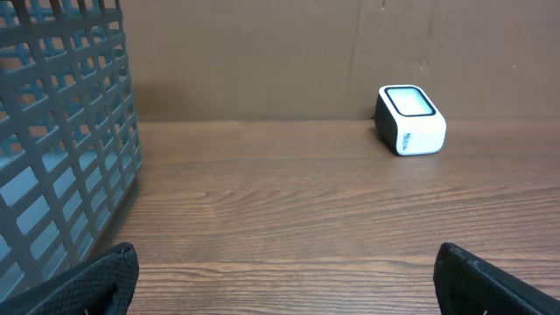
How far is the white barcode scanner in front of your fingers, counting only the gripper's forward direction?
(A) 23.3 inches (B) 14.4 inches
(B) 14.4 inches
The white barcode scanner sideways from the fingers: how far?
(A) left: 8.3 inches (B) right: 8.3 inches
(B) right: 8.3 inches
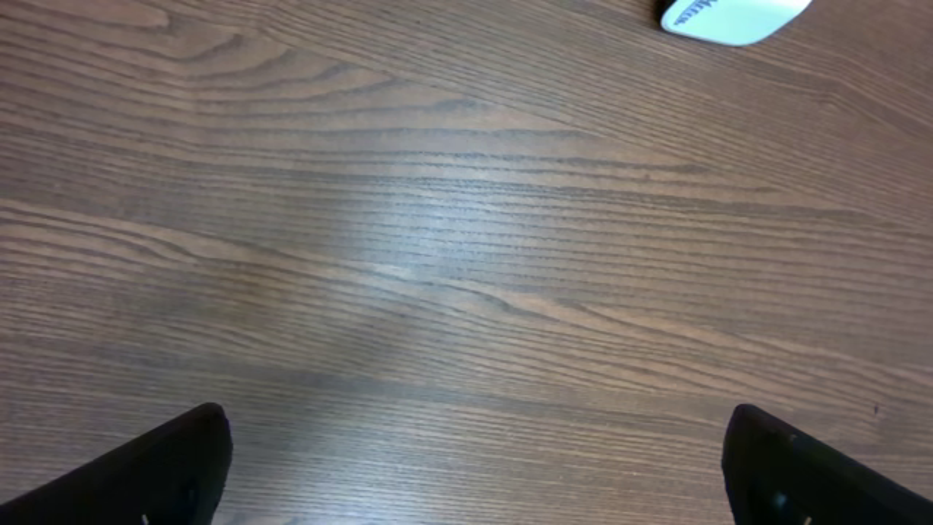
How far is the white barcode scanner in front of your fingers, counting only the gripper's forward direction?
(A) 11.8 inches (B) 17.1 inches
(A) 11.8 inches
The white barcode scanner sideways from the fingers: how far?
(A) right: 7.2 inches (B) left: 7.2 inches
(A) right: 7.2 inches
